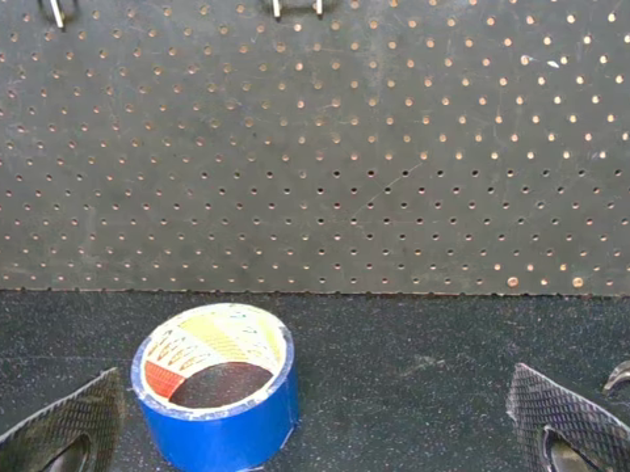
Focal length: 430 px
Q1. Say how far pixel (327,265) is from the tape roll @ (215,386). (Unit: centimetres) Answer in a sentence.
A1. The real-world distance between pixel (327,265) and the tape roll @ (215,386) is approximately 12.9 cm.

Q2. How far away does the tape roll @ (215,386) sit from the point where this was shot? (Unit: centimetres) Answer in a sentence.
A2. In camera coordinates, the tape roll @ (215,386) has a depth of 28.7 cm.

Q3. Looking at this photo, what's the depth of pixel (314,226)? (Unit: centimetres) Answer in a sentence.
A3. The distance from the camera to pixel (314,226) is 34.7 cm.

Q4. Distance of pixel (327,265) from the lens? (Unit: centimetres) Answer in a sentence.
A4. In this image, the depth of pixel (327,265) is roughly 35.8 cm.

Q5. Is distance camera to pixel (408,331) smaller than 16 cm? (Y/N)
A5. N.

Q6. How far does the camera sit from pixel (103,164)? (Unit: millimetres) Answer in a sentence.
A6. Pixel (103,164) is at a depth of 343 mm.

